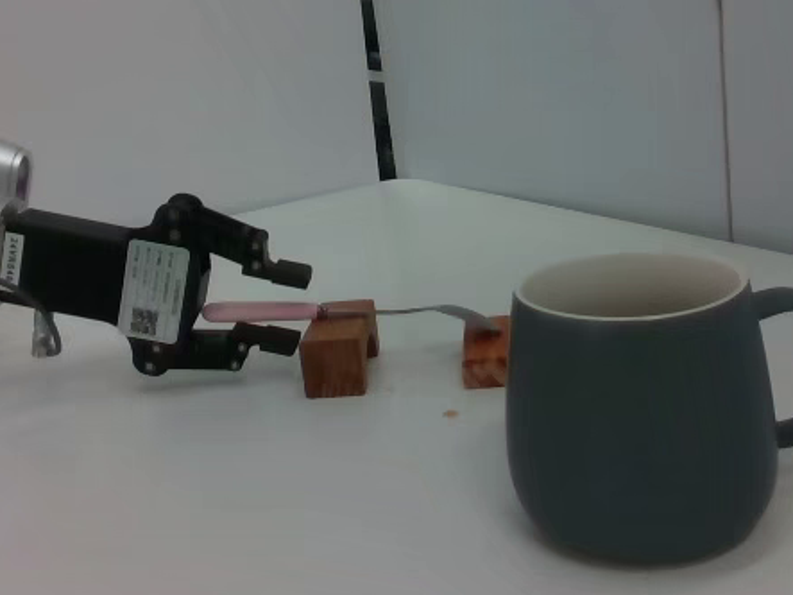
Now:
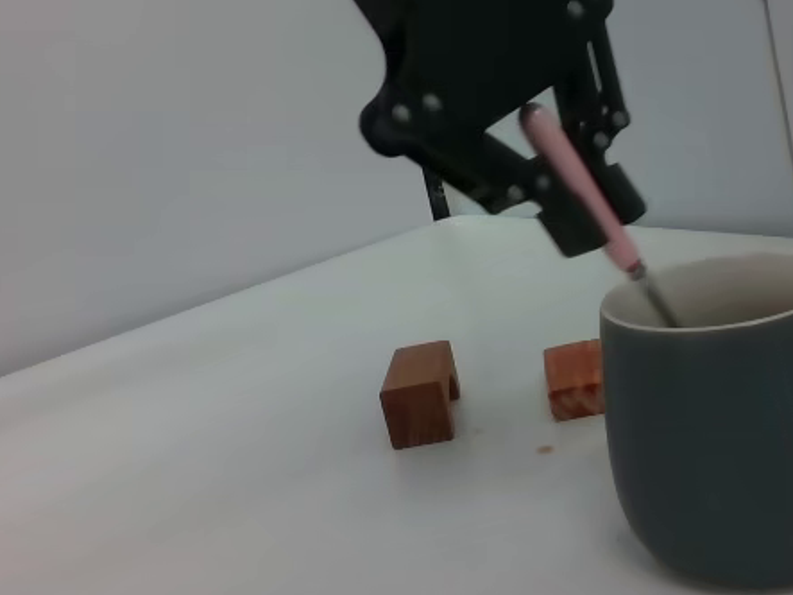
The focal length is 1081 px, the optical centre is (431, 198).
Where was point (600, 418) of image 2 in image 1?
[503, 390]
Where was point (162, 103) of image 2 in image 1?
[121, 31]
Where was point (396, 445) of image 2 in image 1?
[309, 394]
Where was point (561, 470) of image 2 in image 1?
[463, 435]
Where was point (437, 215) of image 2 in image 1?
[384, 176]
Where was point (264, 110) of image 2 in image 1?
[223, 50]
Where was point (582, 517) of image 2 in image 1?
[475, 481]
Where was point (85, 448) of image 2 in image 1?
[6, 364]
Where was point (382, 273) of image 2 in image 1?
[321, 226]
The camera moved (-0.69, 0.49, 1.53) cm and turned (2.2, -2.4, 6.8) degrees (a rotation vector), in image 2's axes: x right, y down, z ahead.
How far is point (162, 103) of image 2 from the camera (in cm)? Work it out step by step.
Match in image 1: (121, 31)
Lens distortion: small
With the camera's turn undone = (121, 31) rotated by (-2.2, 2.4, -6.8) degrees = (156, 109)
Parallax in x = 156 - 162 = -6 px, too small to triangulate
Estimated depth ~ 87.9 cm
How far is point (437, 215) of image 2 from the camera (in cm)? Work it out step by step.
Match in image 1: (384, 176)
Lens distortion: small
With the camera's turn undone = (384, 176) rotated by (-2.2, 2.4, -6.8) degrees = (429, 220)
Parallax in x = 429 - 437 = -8 px, too small to triangulate
Estimated depth ~ 102.3 cm
